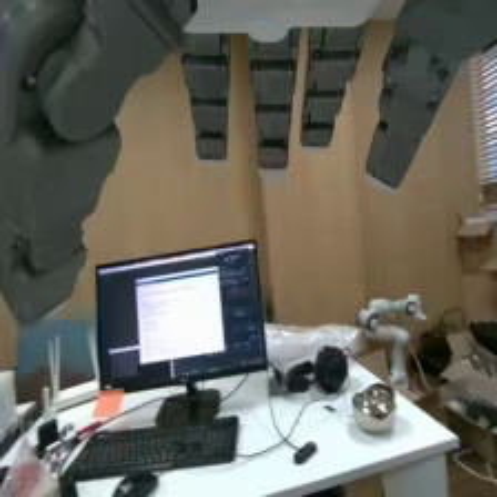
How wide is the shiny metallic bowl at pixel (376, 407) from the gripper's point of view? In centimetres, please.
9.9 centimetres
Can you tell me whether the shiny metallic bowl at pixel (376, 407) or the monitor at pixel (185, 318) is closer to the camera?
The shiny metallic bowl
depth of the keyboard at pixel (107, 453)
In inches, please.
32.6 inches
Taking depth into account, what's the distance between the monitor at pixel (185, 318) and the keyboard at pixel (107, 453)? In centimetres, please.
35.4 centimetres
